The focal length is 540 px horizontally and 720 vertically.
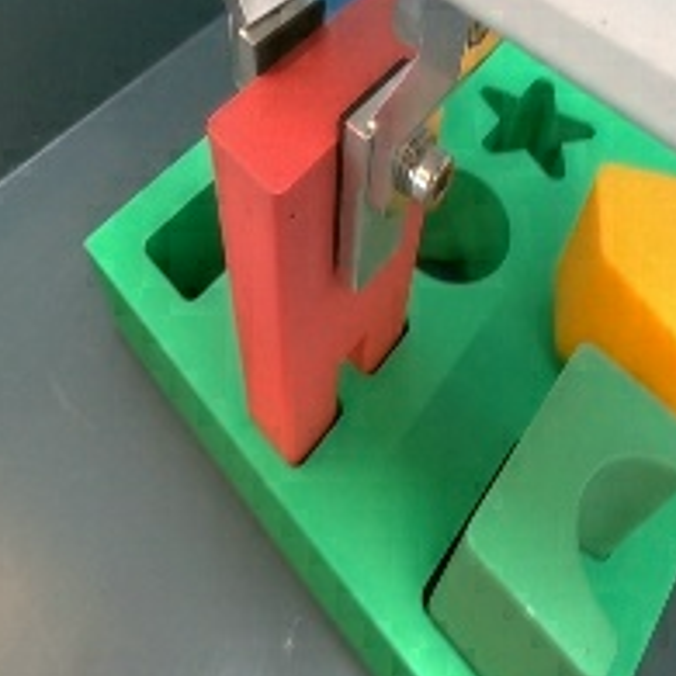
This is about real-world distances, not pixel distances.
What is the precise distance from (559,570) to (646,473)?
36mm

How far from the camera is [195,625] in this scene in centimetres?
21.2

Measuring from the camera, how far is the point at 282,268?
129 mm

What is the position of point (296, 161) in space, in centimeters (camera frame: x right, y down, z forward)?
(-0.9, -2.9, 11.5)

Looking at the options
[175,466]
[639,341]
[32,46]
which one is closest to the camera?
[639,341]

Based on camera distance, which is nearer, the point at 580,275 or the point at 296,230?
the point at 296,230

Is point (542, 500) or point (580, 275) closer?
point (542, 500)

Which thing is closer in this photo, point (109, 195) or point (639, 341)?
point (639, 341)

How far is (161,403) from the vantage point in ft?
0.826

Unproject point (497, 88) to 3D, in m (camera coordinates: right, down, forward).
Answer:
(0.081, -0.096, 0.279)

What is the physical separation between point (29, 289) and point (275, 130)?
217mm

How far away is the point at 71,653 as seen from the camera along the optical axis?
0.673ft

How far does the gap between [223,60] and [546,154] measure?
21.6 cm

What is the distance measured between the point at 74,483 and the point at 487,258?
0.206m

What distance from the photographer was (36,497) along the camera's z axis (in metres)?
0.230

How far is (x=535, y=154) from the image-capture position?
27.1 centimetres

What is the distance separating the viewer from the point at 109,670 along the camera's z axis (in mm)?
203

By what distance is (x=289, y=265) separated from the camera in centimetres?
13.0

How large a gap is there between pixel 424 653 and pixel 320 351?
7.5cm

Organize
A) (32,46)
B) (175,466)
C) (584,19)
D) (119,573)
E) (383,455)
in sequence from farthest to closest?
(32,46) → (175,466) → (119,573) → (383,455) → (584,19)

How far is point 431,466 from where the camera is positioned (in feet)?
0.625

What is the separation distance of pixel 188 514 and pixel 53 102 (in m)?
0.218

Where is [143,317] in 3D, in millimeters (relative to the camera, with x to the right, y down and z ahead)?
(-78, -6, 212)
